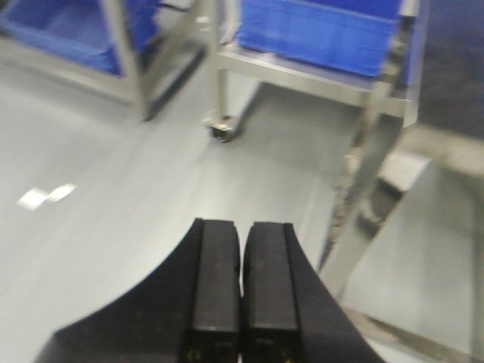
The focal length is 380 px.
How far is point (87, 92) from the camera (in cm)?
144.1
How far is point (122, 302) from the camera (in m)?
0.080
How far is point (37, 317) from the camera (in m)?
1.011
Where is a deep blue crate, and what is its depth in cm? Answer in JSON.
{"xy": [342, 34], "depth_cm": 97.4}
